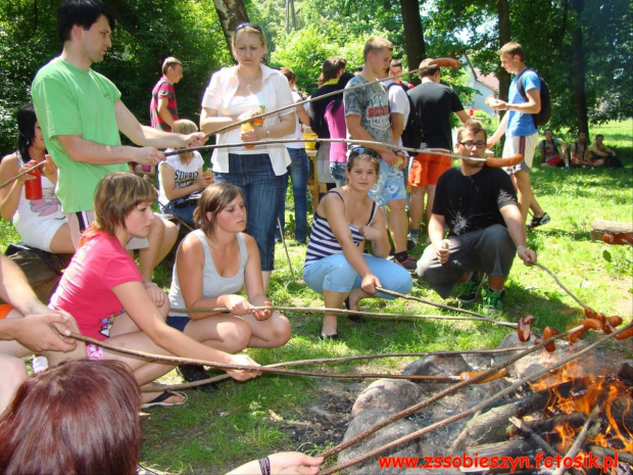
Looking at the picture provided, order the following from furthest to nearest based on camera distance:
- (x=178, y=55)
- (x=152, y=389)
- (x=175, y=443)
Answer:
(x=178, y=55), (x=175, y=443), (x=152, y=389)

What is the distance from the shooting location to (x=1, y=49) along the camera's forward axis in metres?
14.6

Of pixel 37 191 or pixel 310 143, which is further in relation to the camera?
pixel 310 143

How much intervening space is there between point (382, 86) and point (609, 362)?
344 cm

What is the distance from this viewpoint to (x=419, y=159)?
262 inches

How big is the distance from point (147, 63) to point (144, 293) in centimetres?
1465

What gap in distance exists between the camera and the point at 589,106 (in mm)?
19000

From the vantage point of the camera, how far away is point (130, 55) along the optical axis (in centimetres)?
1727

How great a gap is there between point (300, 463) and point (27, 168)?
10.2ft

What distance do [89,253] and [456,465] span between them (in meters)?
2.05

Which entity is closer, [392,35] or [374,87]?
[374,87]

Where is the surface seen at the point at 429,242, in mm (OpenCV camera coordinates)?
(1335, 60, 6664)

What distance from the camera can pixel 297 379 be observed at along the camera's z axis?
147 inches

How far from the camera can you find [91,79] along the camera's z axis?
3.49 meters

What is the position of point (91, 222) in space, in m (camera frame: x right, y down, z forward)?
(-1.41, -0.10, 3.53)

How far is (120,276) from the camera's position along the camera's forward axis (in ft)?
9.25

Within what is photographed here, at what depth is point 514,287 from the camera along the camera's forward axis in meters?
5.25

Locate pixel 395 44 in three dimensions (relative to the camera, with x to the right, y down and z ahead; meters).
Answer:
(3.27, -7.97, 23.27)

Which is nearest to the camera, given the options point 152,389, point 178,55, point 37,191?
point 152,389

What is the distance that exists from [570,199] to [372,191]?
17.5ft

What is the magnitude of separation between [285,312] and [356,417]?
2147 mm

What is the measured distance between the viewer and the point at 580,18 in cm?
1691

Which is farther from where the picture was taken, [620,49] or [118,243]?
[620,49]
